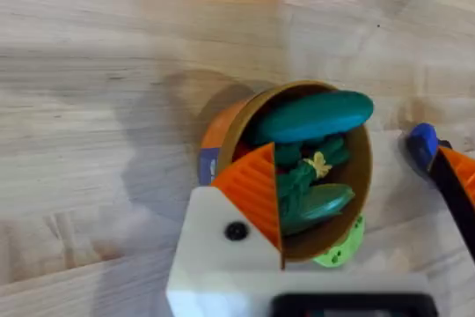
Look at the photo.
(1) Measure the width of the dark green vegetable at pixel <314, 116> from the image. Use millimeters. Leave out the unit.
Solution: 35
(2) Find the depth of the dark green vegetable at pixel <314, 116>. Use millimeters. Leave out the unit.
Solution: 242
